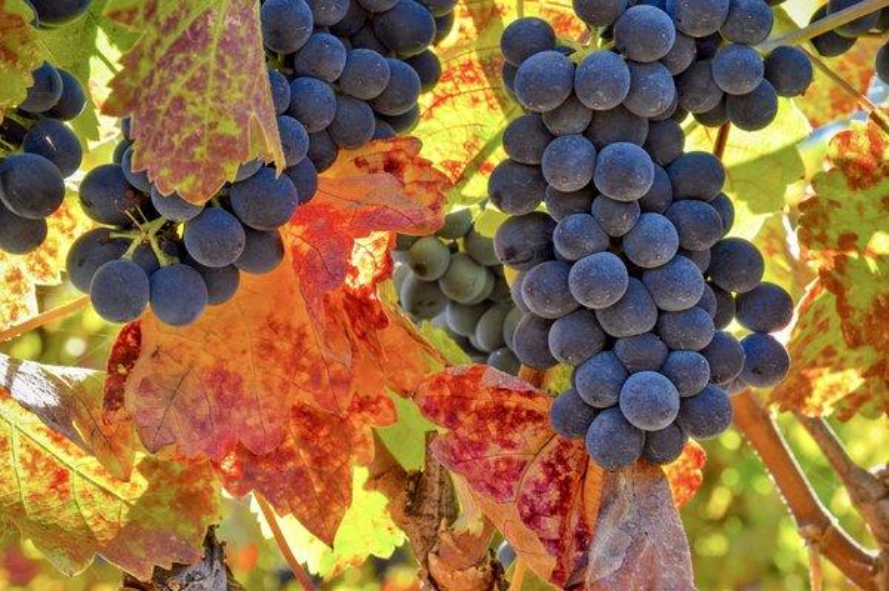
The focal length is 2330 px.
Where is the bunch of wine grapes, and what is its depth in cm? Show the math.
Pixel: (460, 289)
Endpoints: (424, 237), (516, 374)
Size in pixels = √((516 - 424)² + (374 - 237)²) = 165 px
Real size ≈ 4.9 cm
Distance = focal length × real size / size in pixels = 2330 × 4.9 / 165 = 69.2 cm
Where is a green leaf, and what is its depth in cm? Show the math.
Pixel: (350, 533)
Endpoints: (265, 536), (391, 520)
Size in pixels = √((391 - 265)² + (536 - 520)²) = 127 px
Real size ≈ 3.7 cm
Distance = focal length × real size / size in pixels = 2330 × 3.7 / 127 = 67.9 cm
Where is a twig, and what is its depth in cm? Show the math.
Pixel: (852, 479)
Endpoints: (797, 412), (888, 548)
Size in pixels = √((888 - 797)² + (548 - 412)²) = 164 px
Real size ≈ 4.9 cm
Distance = focal length × real size / size in pixels = 2330 × 4.9 / 164 = 69.6 cm
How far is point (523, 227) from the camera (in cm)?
56.3
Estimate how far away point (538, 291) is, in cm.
55.0
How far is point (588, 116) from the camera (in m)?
0.55
